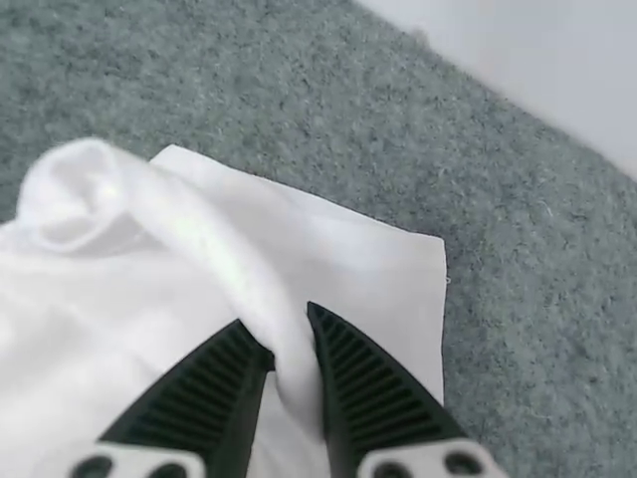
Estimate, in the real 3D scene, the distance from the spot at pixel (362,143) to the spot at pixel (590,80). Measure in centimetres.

They're about 10.6 cm apart.

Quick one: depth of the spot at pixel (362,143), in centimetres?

17.5 cm from the camera.

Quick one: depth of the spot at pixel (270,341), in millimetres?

About 115 mm from the camera.

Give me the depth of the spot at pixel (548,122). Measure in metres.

0.213 m from the camera.

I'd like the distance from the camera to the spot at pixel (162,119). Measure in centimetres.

Close to 15.1 cm.

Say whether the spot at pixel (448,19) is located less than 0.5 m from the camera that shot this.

Yep.

